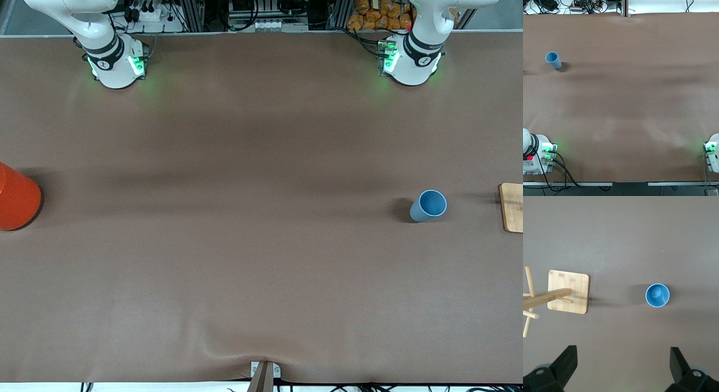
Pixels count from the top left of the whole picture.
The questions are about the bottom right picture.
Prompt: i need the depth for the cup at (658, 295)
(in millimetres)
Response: 612 millimetres.

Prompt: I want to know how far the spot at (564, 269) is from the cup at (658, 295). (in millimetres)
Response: 382 millimetres.

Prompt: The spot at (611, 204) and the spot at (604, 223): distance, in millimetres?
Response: 74 millimetres.

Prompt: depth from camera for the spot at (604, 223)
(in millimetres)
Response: 603 millimetres.

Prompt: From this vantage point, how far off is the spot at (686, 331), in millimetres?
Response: 622 millimetres.

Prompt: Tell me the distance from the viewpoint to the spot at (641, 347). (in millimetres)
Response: 654 millimetres.

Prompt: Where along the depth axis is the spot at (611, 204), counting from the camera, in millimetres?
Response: 590 millimetres.

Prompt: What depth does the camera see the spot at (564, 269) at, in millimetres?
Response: 647 millimetres.

